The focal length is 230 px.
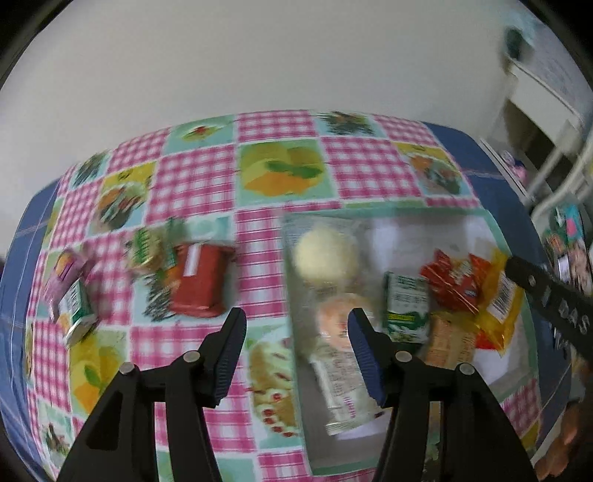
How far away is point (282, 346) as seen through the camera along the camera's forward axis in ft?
0.606

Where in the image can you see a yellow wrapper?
[502, 308]

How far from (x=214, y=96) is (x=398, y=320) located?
0.406 metres

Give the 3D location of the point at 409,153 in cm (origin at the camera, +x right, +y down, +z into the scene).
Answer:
(18.2, -16.2, 30.6)

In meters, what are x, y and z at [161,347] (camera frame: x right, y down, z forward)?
(-0.127, 0.088, 0.177)

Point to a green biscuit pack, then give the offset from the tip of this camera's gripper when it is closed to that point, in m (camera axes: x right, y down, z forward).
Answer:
(406, 308), offset (0.093, 0.010, 0.041)

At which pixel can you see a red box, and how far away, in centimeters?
[200,281], 18.2 centimeters

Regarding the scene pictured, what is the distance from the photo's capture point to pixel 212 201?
0.252 meters

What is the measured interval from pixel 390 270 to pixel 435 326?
0.242 ft

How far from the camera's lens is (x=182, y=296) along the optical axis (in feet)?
0.571

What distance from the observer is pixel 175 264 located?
0.210 m

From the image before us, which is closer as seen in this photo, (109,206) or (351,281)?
(351,281)

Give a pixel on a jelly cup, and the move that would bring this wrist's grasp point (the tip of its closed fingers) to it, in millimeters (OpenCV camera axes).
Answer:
[334, 315], offset (29, 10, 33)

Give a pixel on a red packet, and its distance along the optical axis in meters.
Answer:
(454, 286), 0.168 meters

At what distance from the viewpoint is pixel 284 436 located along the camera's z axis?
14.6 cm

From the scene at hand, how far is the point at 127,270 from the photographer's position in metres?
0.211

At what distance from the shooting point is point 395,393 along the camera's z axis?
60 mm

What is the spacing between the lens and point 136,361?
0.546ft

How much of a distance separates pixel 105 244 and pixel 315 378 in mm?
300

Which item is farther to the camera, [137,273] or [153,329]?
[137,273]

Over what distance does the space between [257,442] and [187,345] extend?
107mm

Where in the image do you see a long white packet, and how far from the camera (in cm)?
(341, 386), 15.0 cm

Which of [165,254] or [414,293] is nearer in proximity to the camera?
[414,293]
